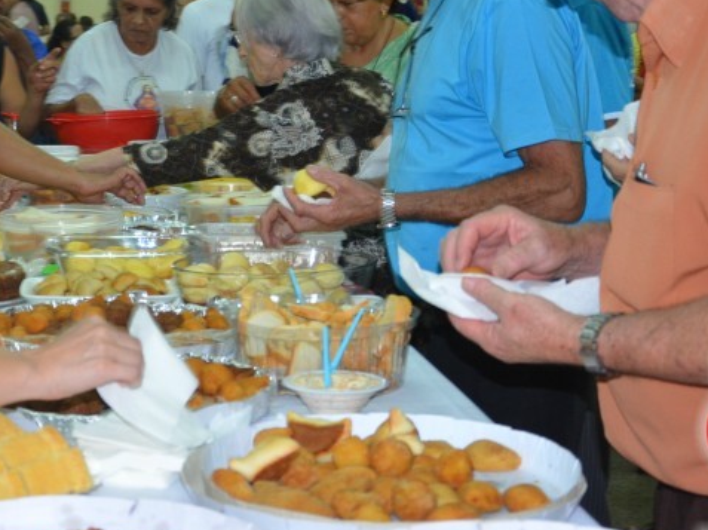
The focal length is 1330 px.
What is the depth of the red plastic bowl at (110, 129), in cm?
437.9
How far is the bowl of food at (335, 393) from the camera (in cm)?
200.0
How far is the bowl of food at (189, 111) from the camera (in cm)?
454.7
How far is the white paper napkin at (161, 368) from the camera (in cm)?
168.0
